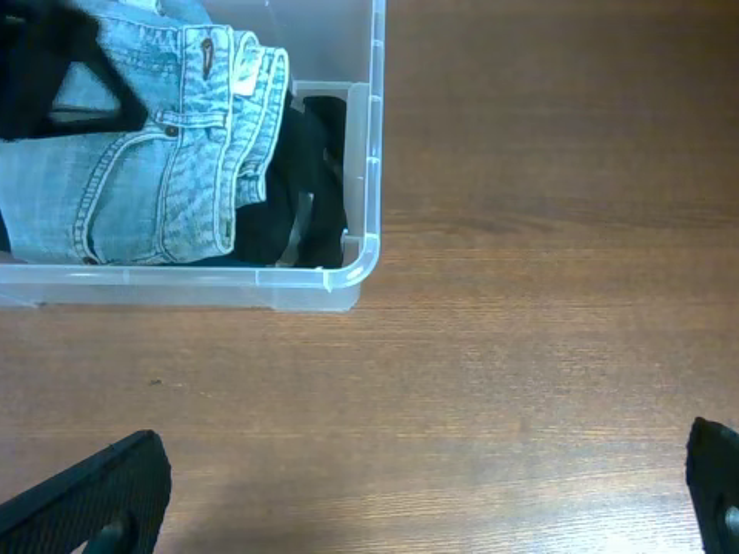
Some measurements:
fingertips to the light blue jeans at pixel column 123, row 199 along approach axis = 26 cm
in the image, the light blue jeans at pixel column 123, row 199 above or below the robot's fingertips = above
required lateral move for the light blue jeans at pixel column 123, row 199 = left
